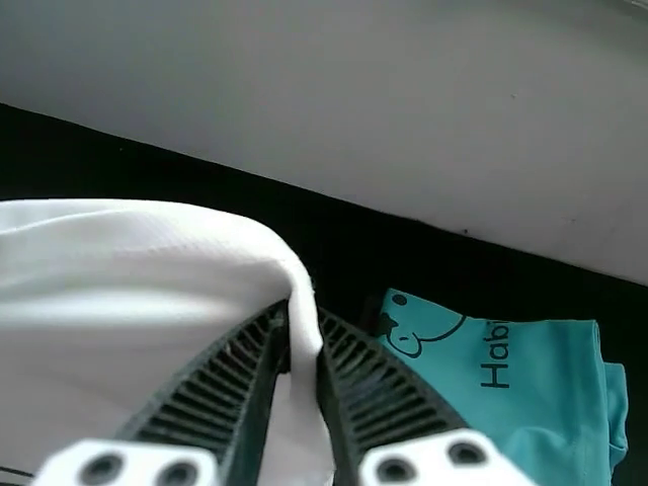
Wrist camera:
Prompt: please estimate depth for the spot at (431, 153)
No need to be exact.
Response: 0.37 m

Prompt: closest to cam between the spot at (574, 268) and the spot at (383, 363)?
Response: the spot at (383, 363)

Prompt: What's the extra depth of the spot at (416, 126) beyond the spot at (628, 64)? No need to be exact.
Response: 0.07 m

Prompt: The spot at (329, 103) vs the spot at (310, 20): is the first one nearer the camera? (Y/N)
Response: N

